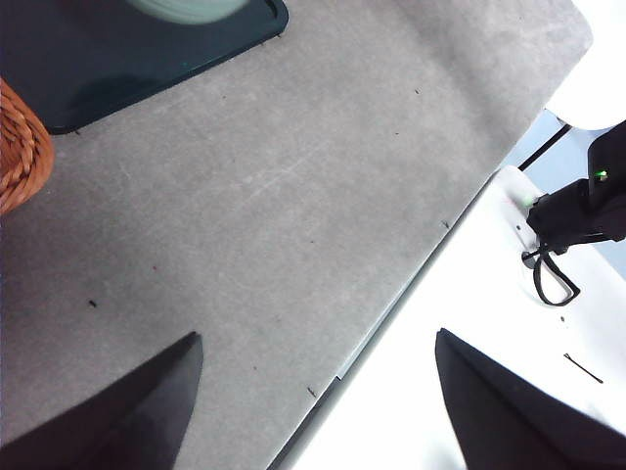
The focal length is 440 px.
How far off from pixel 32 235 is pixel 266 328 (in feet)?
0.53

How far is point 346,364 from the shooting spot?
347 millimetres

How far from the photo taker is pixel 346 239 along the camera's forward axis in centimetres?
38.5

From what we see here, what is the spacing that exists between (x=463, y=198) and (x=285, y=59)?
23.0cm

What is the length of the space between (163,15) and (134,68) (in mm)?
65

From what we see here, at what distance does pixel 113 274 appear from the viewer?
0.29m

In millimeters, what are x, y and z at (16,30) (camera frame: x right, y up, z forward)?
(-215, 145, 312)

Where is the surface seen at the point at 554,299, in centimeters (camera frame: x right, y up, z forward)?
(25.2, -6.8, 48.1)

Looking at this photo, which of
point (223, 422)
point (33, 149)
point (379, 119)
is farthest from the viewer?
point (379, 119)

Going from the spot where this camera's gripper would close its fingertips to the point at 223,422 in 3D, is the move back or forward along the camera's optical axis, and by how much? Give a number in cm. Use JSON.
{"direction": "forward", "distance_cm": 16.6}

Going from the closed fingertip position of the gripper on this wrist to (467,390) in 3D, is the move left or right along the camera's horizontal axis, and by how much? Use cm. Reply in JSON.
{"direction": "right", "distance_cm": 3.1}

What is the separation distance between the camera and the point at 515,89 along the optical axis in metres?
0.60

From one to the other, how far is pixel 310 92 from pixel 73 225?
0.24m

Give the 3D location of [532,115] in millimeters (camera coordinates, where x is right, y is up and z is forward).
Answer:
(282, 161, 594)

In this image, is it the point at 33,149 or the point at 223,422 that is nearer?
the point at 33,149

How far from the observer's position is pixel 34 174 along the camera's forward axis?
0.762 ft

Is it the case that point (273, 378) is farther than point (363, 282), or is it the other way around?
point (363, 282)

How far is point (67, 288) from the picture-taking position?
0.902 feet

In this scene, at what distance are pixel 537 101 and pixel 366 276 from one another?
0.41 meters

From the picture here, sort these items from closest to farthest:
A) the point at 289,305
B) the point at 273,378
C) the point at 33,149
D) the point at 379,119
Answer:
1. the point at 33,149
2. the point at 273,378
3. the point at 289,305
4. the point at 379,119

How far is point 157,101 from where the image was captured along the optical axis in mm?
348

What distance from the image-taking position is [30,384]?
0.25 metres

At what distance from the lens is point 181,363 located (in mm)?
105

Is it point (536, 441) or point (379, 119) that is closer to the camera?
point (536, 441)

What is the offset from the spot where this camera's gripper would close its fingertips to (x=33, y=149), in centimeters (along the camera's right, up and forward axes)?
(-15.2, 7.5, 11.2)

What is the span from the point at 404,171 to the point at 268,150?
0.14 m

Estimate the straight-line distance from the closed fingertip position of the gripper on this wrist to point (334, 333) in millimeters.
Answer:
229
